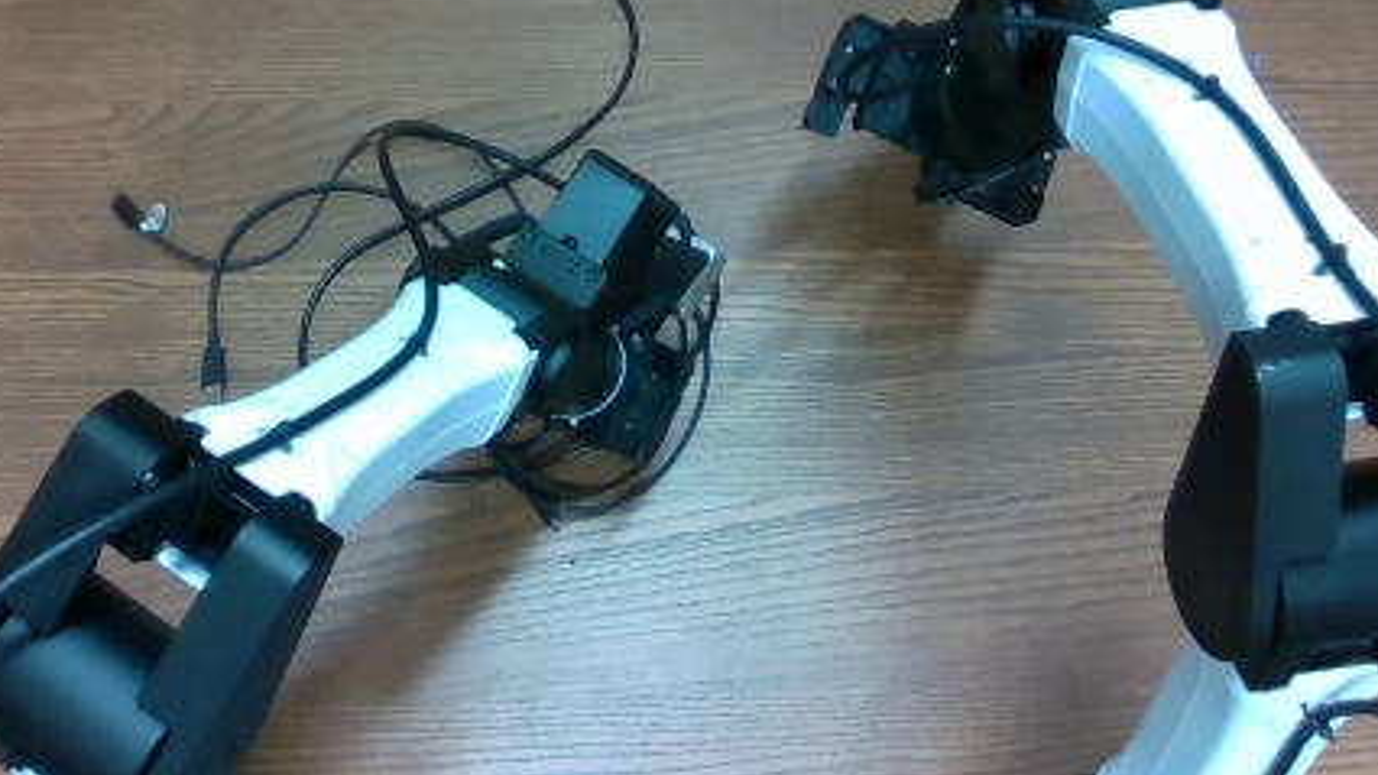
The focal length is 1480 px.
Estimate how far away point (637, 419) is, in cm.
80.1
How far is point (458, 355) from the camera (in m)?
0.591
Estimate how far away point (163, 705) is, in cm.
45.7
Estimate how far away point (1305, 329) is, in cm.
47.5
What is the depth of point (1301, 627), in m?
0.493
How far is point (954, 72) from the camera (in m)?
0.751
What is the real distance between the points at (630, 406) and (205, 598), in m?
0.380
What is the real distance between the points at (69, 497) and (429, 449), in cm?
15.6
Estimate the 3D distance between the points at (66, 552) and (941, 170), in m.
0.517
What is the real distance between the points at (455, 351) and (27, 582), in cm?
19.0
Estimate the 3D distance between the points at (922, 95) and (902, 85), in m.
0.016
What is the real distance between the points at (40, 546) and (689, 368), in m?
0.408
